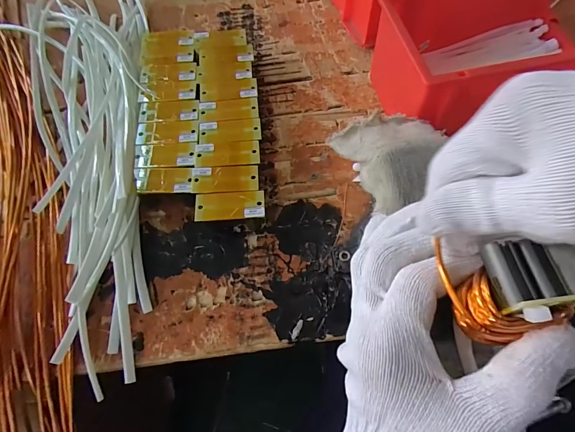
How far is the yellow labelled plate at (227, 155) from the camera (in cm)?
38.3
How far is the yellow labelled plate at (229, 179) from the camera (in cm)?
36.8
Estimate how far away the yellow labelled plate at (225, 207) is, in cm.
35.2
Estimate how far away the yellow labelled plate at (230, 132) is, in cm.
39.3
